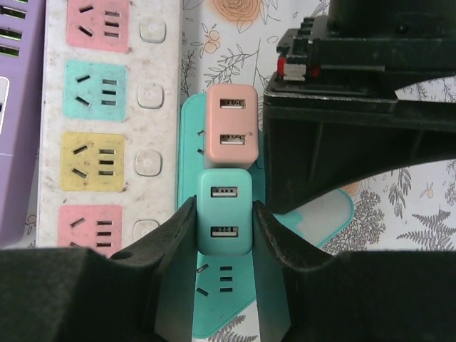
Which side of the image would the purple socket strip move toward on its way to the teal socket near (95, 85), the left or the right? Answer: right
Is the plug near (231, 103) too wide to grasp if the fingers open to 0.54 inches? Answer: yes
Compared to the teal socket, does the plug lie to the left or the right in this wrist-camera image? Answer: right
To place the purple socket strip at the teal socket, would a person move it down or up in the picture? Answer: down
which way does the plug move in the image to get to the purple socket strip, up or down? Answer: up
